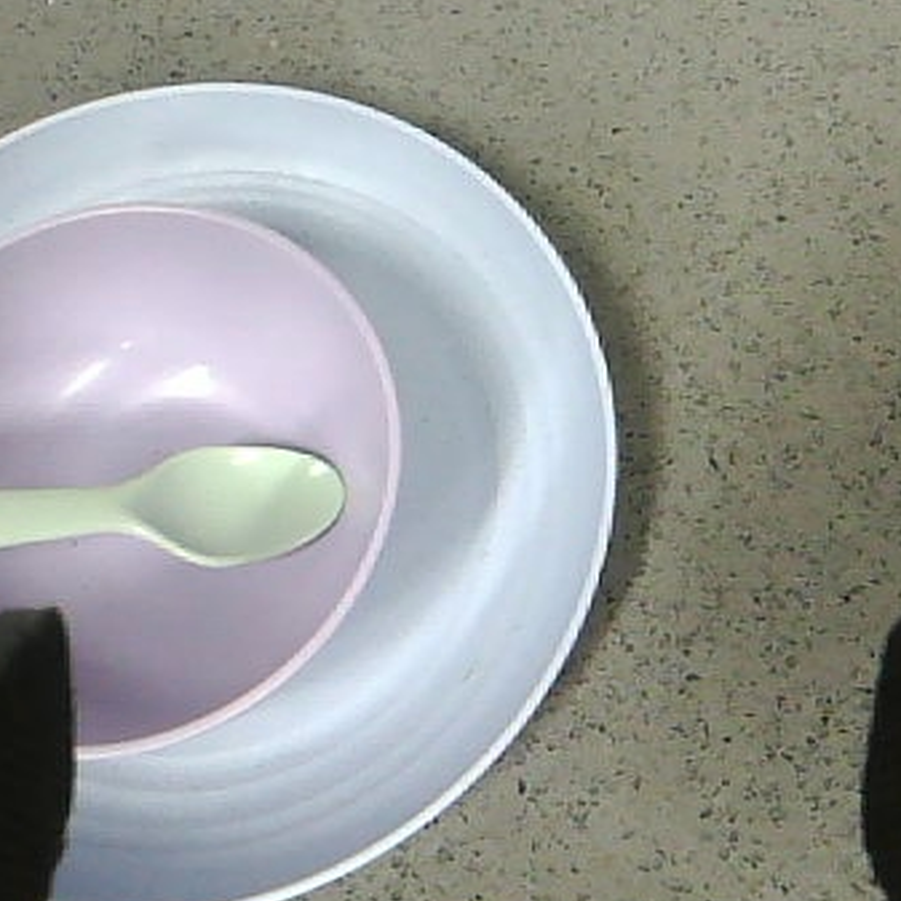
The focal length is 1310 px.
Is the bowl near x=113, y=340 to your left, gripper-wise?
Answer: Yes.
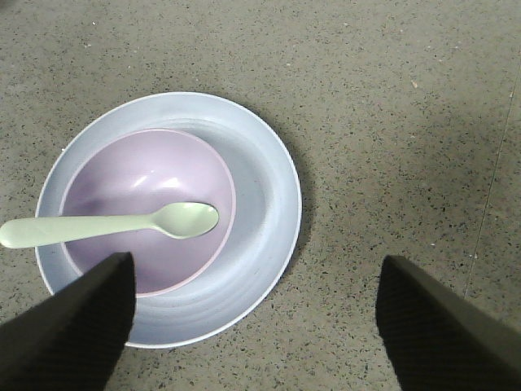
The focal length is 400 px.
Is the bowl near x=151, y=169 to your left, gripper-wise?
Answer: Yes.
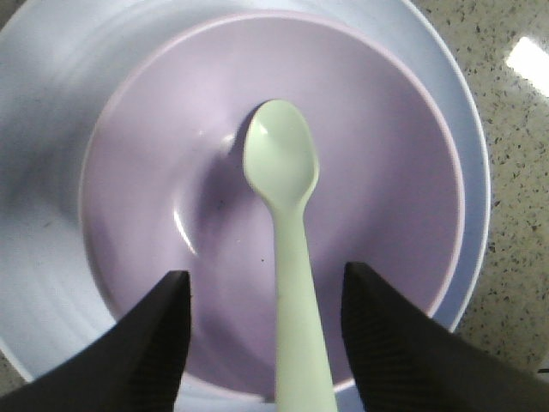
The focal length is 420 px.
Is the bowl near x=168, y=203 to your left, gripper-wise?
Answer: Yes.
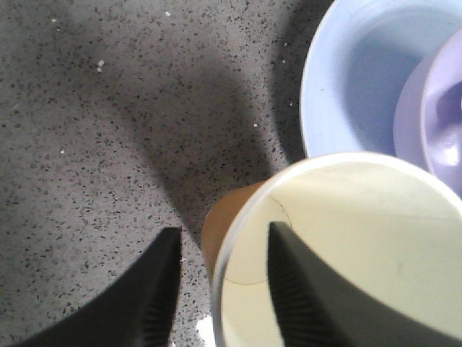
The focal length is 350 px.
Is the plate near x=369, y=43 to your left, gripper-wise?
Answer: No.
